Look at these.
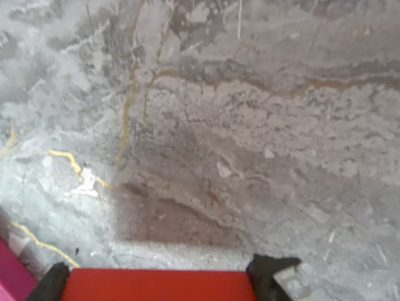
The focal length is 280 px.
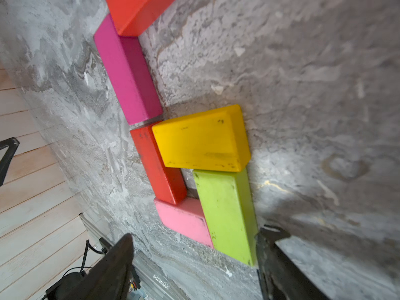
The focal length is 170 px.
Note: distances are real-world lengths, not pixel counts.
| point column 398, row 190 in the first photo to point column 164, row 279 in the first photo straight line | 10 centimeters |
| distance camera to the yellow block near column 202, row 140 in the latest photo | 9 centimeters |
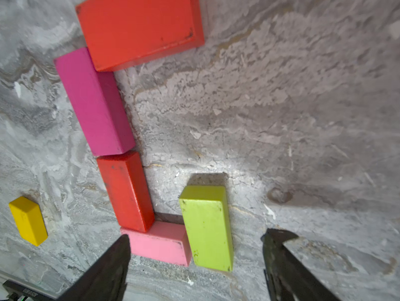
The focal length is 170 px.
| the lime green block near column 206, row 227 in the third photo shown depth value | 11 centimeters |
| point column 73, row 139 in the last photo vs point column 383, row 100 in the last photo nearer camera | point column 383, row 100 in the last photo |
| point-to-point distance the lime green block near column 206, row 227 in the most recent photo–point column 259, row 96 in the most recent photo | 8 centimeters |
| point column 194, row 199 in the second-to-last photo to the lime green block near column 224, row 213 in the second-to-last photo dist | 4 centimeters |
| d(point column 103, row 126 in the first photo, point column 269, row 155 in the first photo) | 7 centimeters |
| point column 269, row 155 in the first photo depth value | 12 centimeters |
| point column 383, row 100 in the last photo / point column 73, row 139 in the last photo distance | 20 centimeters |
